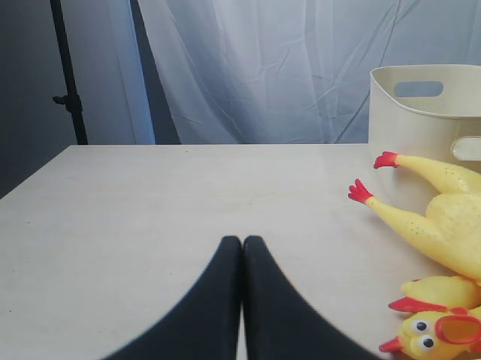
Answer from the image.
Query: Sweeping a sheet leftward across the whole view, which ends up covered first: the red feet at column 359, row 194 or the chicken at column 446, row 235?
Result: the chicken
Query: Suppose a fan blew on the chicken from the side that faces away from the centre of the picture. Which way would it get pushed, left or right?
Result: left
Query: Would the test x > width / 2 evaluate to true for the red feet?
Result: yes
